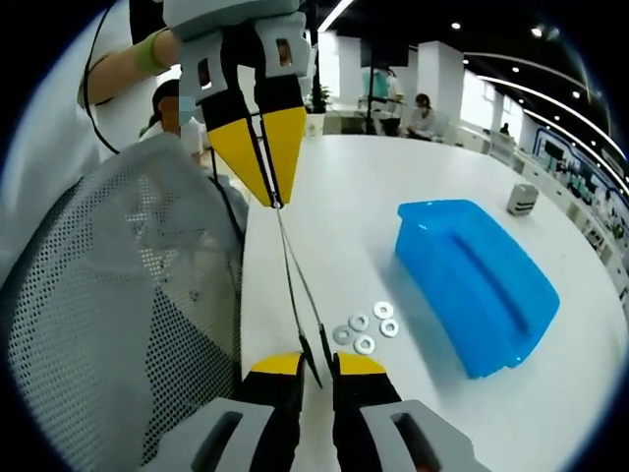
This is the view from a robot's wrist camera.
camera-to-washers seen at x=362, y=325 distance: 0.150 metres
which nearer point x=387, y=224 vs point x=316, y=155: Point x=387, y=224
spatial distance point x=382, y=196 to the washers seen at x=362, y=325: 0.216 metres
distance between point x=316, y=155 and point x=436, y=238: 0.343 metres
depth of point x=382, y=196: 0.299 metres
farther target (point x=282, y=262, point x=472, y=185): Point x=472, y=185
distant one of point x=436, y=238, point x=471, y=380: Point x=436, y=238
